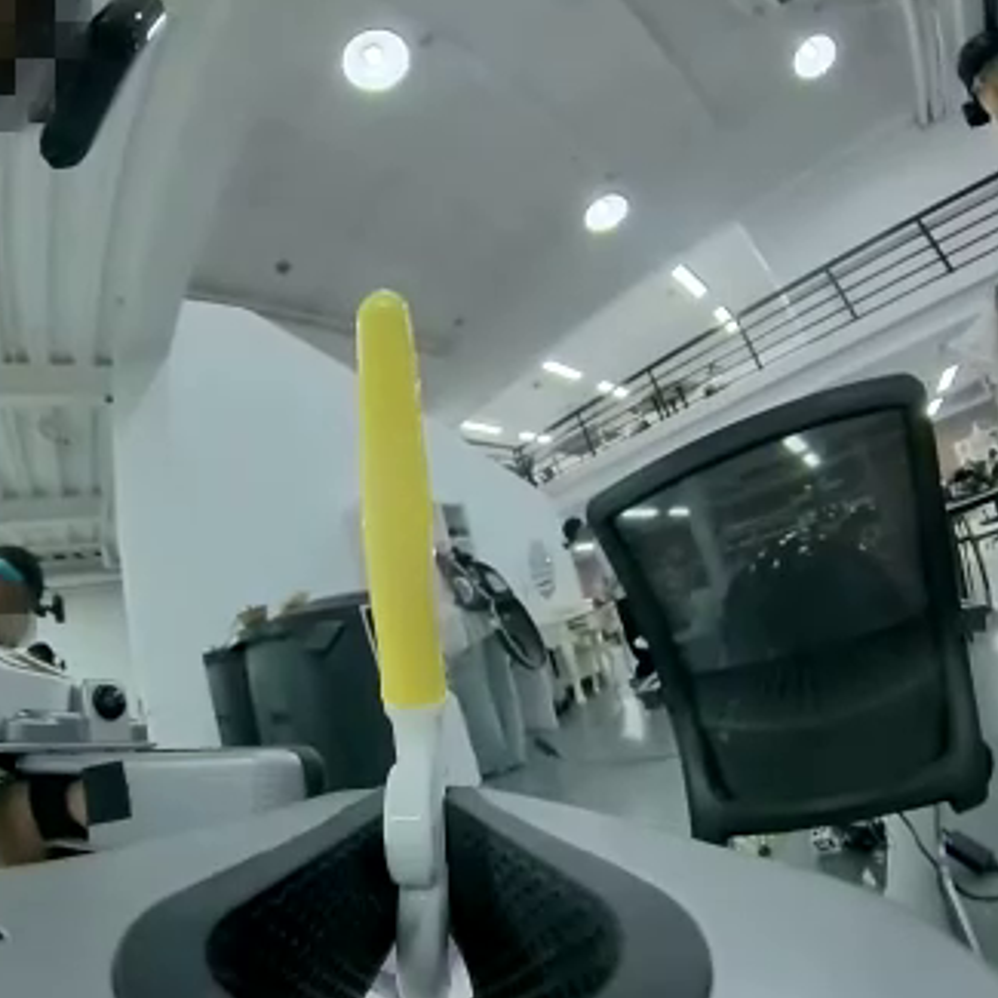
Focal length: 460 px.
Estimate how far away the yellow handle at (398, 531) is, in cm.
10.2
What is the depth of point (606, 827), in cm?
7.8
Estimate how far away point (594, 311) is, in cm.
540.8
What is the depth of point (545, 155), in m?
3.75
